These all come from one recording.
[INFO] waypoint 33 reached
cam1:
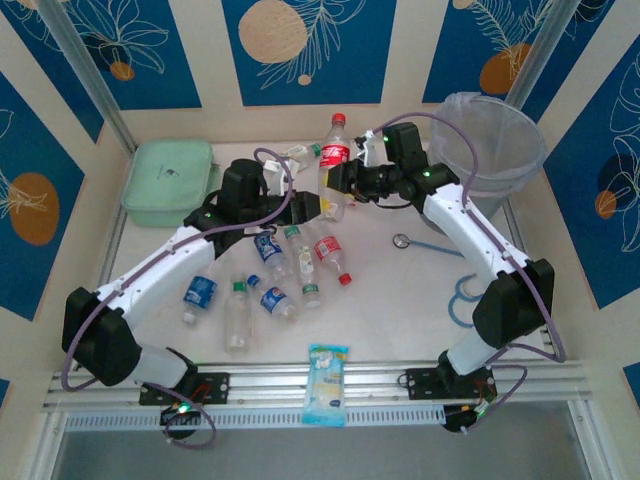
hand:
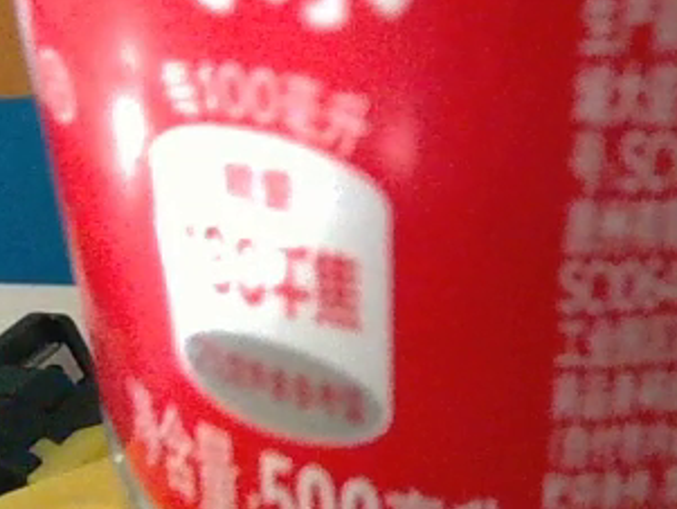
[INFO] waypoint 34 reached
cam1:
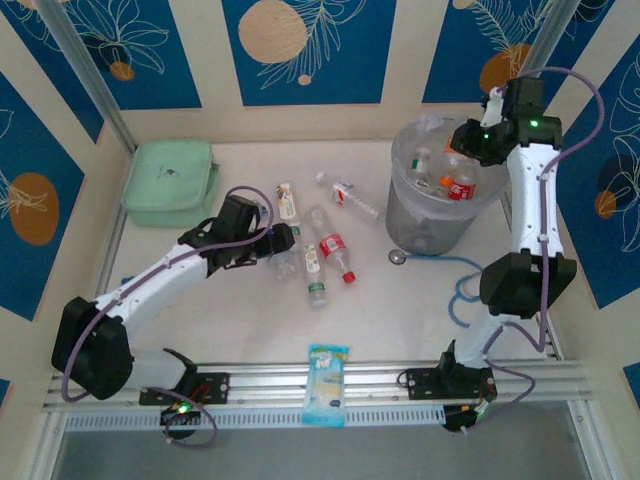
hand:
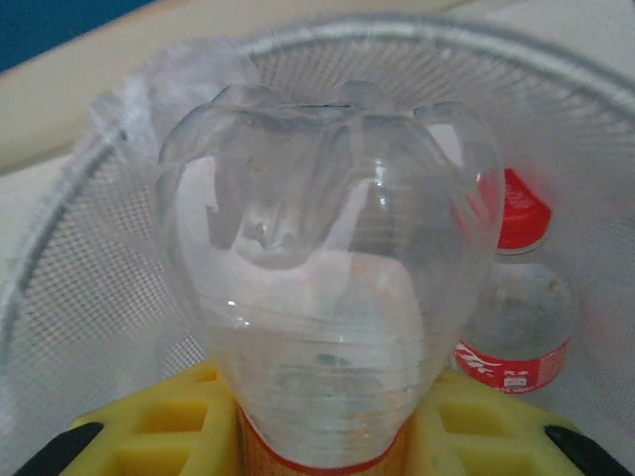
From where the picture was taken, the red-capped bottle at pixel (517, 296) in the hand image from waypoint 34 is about 18.1 cm away.
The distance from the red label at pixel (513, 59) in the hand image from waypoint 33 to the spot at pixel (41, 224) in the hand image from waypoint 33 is 72.2 cm.
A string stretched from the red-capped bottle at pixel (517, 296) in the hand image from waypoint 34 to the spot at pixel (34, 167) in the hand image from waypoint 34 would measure 67.8 cm.
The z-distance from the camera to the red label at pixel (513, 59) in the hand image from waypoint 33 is 4.2 cm.
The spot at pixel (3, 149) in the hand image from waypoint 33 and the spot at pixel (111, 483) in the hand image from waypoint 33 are 66.0 cm apart.
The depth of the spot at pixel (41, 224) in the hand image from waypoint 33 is 72.4 cm.
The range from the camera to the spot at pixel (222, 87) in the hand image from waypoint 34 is 15.3 cm.
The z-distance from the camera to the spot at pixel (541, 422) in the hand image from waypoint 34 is 6.3 cm.
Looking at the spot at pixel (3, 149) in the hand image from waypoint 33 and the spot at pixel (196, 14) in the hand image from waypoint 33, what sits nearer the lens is the spot at pixel (196, 14) in the hand image from waypoint 33.
